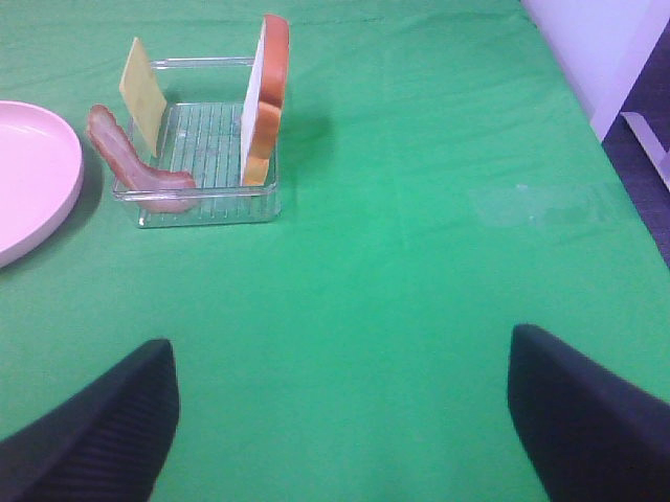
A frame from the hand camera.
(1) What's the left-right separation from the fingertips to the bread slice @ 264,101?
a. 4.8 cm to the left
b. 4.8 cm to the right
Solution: a
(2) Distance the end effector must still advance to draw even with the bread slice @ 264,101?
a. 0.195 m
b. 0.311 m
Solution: b
